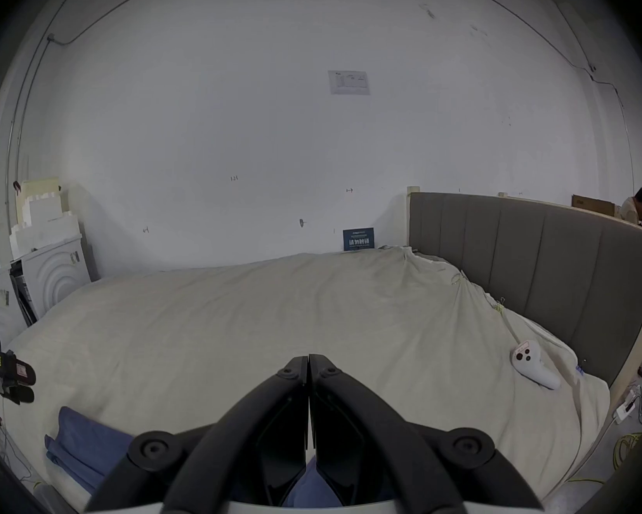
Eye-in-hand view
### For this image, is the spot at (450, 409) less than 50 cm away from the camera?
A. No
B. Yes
B

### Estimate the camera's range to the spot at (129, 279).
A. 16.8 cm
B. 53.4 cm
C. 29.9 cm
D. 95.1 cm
D

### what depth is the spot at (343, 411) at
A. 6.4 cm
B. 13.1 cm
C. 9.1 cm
A

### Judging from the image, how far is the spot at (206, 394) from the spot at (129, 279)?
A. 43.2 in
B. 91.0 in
A

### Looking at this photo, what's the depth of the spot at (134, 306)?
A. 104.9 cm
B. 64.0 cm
B

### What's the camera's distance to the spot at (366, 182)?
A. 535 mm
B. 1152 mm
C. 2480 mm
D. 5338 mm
B

